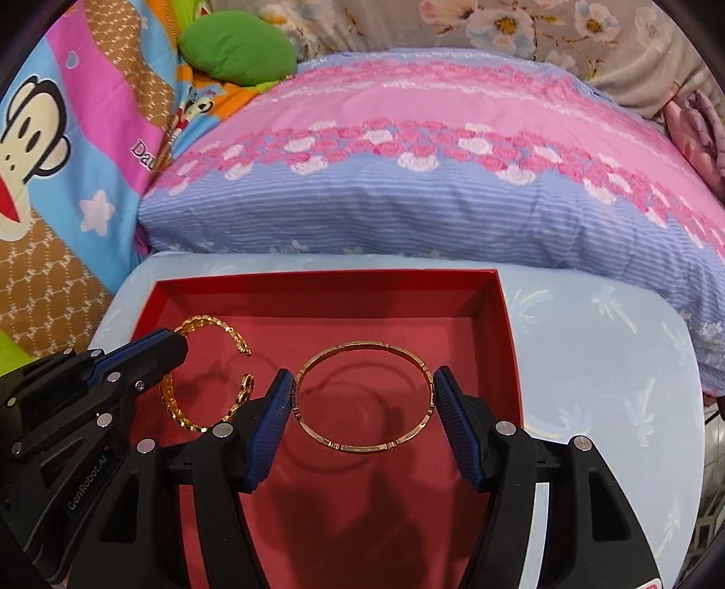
Input: Estimate how far the spot at pixel (567, 150) lies from the spot at pixel (511, 242) in the physical scene. [inches] Reply in plain English.
Output: Roughly 7 inches in a straight line.
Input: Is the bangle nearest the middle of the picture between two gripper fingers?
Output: Yes, it is.
Input: How far is the spot at pixel (382, 183) from where the picture was taken? [inches] Reply in plain English.
Output: About 9 inches from the camera.
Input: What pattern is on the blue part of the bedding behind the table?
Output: Thin horizontal stripes.
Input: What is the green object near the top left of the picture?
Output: It is a rounded green cushion.
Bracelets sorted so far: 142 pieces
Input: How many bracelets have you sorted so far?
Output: 142 pieces.
Input: Compute the depth of the spot at pixel (425, 249) in camera coordinates. [inches] Reply in plain English.
Output: Approximately 9 inches.
